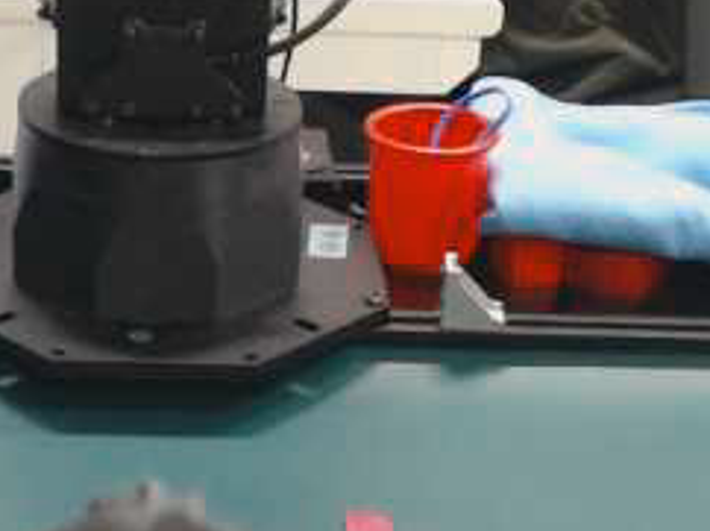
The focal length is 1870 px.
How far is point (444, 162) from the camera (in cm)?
83.3
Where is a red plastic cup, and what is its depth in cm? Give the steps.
Location: (429, 189)
Opposite edges: (368, 190), (485, 190)
Apparent size = 485 - 368 = 117 px
Actual size ≈ 5.4 cm
Distance from the camera = focal length · actual size / apparent size = 1870 · 5.4 / 117 = 86.3 cm
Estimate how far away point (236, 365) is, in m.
0.748
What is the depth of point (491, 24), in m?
1.278
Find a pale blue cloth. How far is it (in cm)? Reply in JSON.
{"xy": [632, 174], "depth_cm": 84.9}
